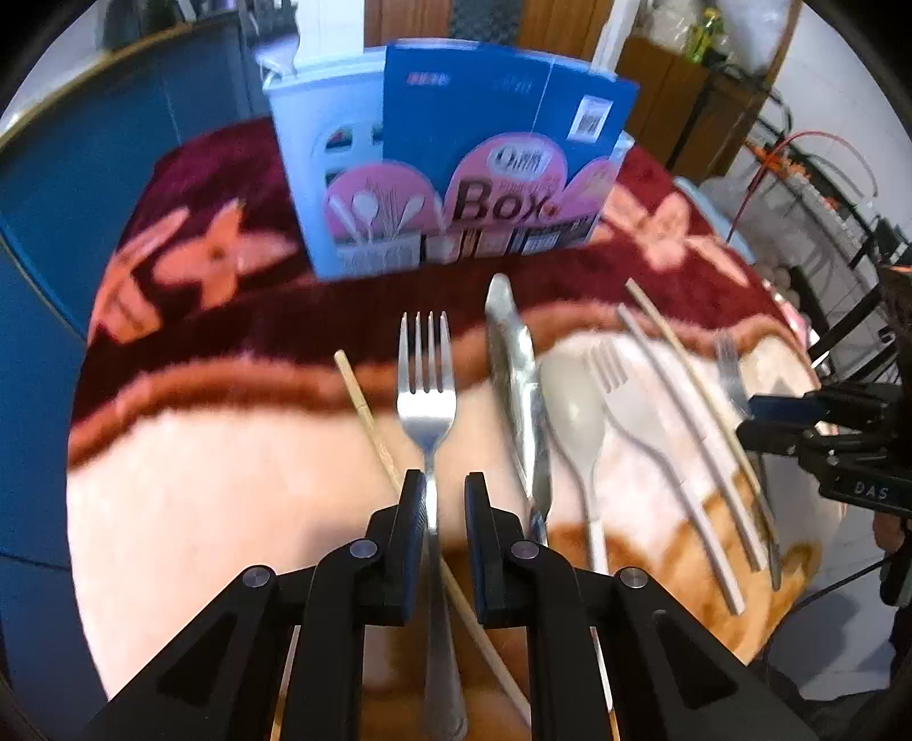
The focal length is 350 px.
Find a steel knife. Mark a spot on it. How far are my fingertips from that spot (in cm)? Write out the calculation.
Where the fingertips would meet: at (447, 481), depth ≈ 13.1 cm
Steel knife: at (516, 365), depth ≈ 15.1 cm
Ahead = object depth - fingertip depth = 15.1 - 13.1 = 2.0 cm
Right of the fingertips ≈ 3.0 cm
Down from the fingertips ≈ -4.5 cm
Straight-line distance = sqrt(ahead^2 + right^2 + down^2) = sqrt(2.0^2 + 3.0^2 + (-4.5)^2) = 5.8 cm
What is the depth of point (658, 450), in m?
0.14
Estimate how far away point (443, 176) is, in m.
0.13
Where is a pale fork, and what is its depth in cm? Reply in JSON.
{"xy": [627, 399], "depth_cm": 15.4}
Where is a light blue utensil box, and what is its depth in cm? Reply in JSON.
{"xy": [354, 171], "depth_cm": 12.1}
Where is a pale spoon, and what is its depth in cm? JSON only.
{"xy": [573, 416], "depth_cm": 14.3}
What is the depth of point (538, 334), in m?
0.17
